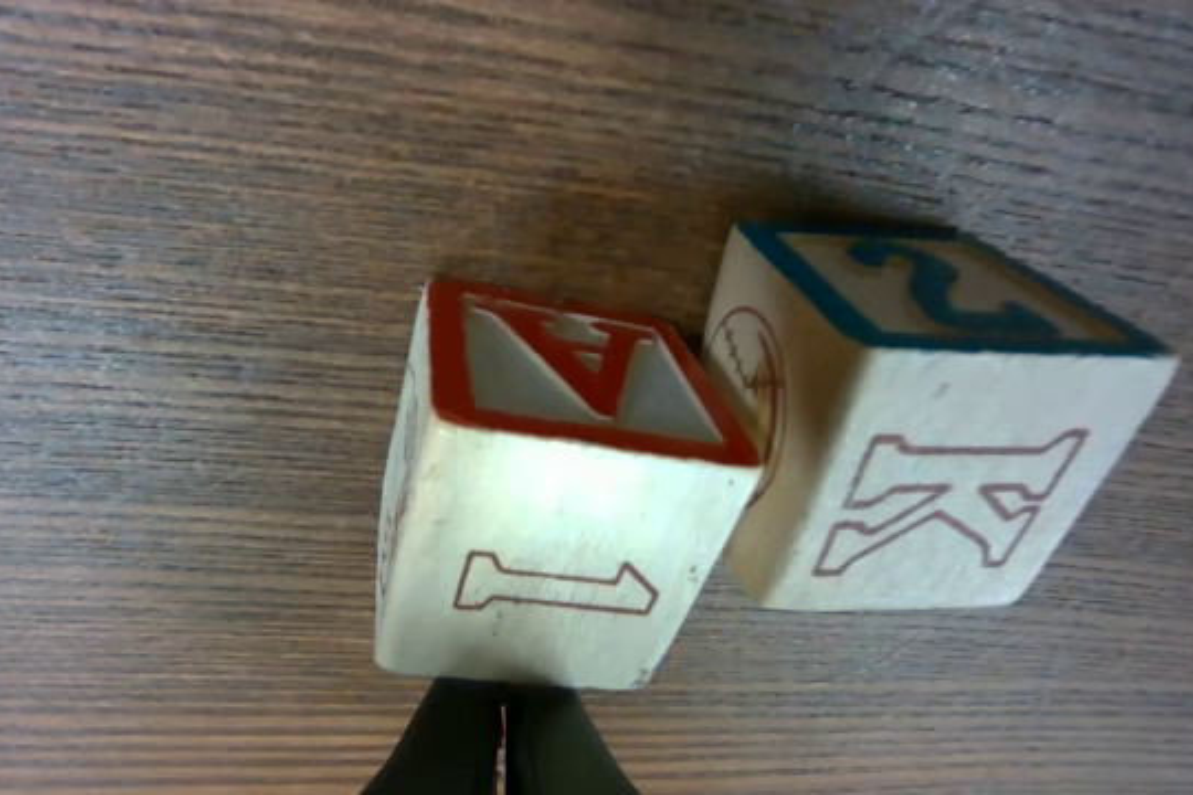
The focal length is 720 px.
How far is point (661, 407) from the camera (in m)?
0.065
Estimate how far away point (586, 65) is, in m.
0.069
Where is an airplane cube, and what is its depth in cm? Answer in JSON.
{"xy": [940, 389], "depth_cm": 5.8}
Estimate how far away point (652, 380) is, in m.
0.069
